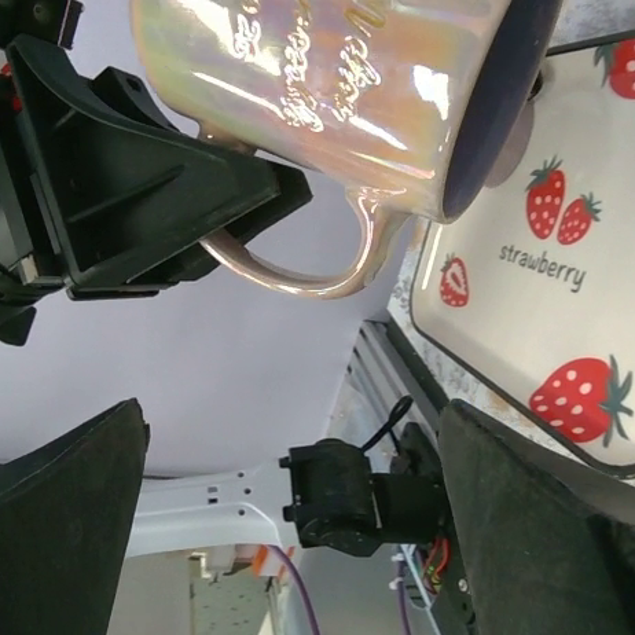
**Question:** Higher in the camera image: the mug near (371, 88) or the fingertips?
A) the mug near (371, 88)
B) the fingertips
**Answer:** A

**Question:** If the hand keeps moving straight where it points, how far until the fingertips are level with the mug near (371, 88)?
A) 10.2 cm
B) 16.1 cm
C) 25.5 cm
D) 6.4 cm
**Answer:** D

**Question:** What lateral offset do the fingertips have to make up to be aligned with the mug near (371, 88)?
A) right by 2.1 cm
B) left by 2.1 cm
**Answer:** A

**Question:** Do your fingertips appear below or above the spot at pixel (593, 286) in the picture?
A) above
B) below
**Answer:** B

